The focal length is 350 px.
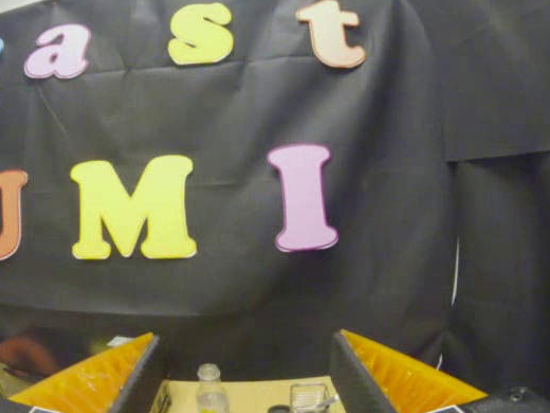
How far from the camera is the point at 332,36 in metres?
0.89

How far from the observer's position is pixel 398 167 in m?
0.86

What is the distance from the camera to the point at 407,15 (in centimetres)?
91.6

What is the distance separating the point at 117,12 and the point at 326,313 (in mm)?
1194

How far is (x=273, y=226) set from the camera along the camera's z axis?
2.712 feet

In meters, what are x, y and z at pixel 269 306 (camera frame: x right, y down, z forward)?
(-0.011, 0.283, 0.814)

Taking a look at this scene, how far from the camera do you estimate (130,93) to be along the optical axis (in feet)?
2.69

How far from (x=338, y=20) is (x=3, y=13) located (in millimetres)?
1168

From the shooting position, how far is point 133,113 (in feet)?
2.69

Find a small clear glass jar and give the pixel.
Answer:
[310,409]

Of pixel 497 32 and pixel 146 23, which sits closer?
pixel 497 32

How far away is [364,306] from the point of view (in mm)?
829

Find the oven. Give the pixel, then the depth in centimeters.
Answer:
(32, 357), 46.4 centimeters

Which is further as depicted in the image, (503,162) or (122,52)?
(122,52)

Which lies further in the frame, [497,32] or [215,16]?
[215,16]

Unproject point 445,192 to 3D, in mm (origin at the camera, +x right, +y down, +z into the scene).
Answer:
(477, -45, 857)

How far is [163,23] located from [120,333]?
1.02m

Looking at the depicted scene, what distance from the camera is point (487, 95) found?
68.1 centimetres

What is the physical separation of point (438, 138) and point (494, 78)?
0.906 feet
